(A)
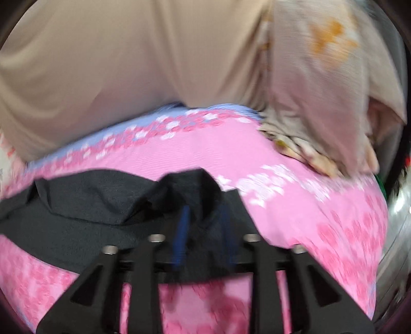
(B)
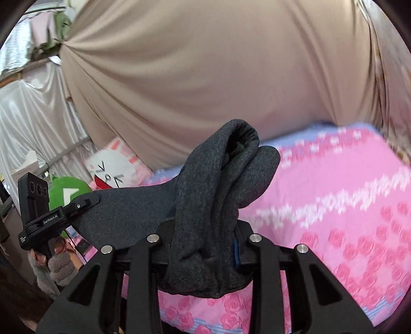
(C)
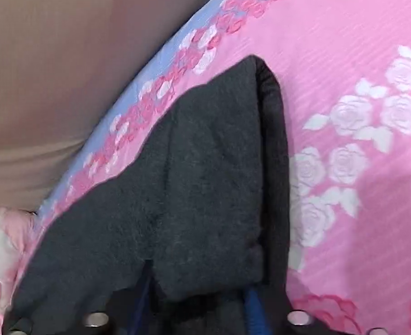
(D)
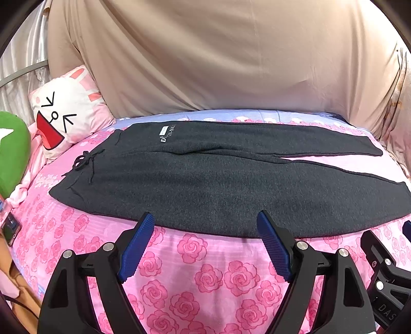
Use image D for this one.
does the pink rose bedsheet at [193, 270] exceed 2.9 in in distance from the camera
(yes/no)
Yes
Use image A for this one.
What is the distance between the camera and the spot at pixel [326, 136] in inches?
9.9
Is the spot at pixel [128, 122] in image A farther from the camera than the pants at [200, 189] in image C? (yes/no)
Yes
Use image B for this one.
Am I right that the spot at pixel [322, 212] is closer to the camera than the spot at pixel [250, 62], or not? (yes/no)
Yes
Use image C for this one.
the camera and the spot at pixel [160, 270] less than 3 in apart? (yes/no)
No
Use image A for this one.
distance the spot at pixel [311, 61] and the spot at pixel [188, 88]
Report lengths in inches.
12.9
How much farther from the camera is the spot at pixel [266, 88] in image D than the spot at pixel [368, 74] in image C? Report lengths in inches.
11.2
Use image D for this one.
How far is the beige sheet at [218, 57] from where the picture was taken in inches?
14.2
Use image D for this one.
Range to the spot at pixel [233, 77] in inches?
16.0
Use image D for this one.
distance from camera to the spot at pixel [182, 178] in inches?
10.0
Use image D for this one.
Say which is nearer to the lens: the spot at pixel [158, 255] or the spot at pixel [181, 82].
spot at pixel [158, 255]
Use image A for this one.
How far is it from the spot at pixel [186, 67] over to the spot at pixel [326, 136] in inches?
15.1
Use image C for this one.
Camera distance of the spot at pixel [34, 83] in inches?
15.9
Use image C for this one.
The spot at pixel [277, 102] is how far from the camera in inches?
6.4
